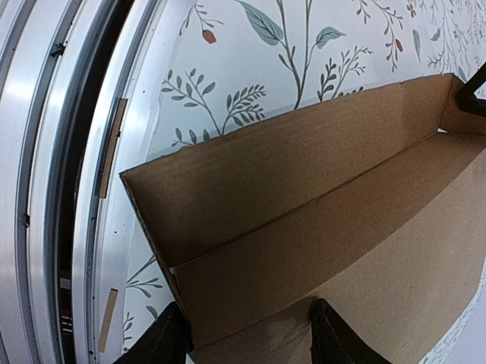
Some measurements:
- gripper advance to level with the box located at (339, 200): 5.3 centimetres
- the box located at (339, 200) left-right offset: 5.1 centimetres to the right
